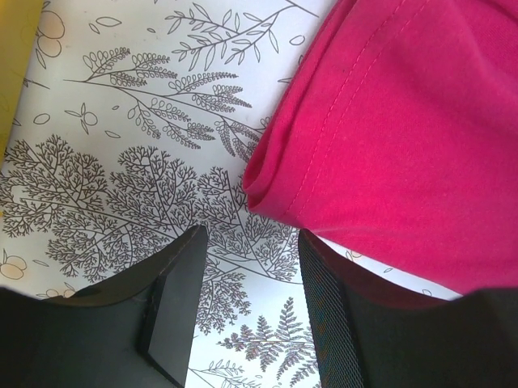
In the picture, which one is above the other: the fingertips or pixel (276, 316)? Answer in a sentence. The fingertips appear above pixel (276, 316) in the picture.
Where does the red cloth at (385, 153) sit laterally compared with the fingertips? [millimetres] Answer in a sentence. Measured sideways from the fingers, the position of the red cloth at (385, 153) is 63 millimetres to the right.
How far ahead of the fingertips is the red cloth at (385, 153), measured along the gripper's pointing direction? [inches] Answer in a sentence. The along-axis distance from the fingertips to the red cloth at (385, 153) works out to 1.1 inches.
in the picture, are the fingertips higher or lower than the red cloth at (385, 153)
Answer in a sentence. The fingertips are lower in the picture.
